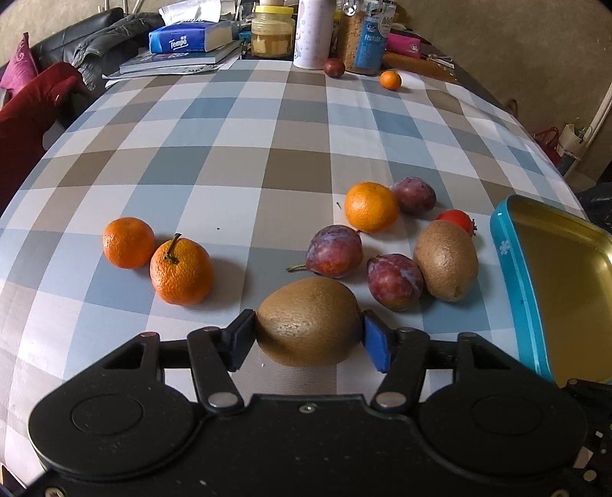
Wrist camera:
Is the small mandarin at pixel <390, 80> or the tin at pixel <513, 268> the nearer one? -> Of the small mandarin at pixel <390, 80> and the tin at pixel <513, 268>, the camera is closer to the tin.
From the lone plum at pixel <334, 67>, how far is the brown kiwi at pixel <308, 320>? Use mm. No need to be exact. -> As the crow flies, the lone plum at pixel <334, 67> to the brown kiwi at pixel <308, 320> is 449mm.
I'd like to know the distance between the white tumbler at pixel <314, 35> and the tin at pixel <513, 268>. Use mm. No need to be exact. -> The white tumbler at pixel <314, 35> and the tin at pixel <513, 268> are 468mm apart.
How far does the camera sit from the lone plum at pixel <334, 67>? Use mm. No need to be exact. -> The distance from the camera to the lone plum at pixel <334, 67> is 416mm.
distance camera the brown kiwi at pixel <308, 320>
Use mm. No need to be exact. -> The brown kiwi at pixel <308, 320> has a depth from the camera of 128mm.
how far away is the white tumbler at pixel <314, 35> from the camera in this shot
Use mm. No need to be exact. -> Relative to the camera, the white tumbler at pixel <314, 35> sits at a depth of 397mm.
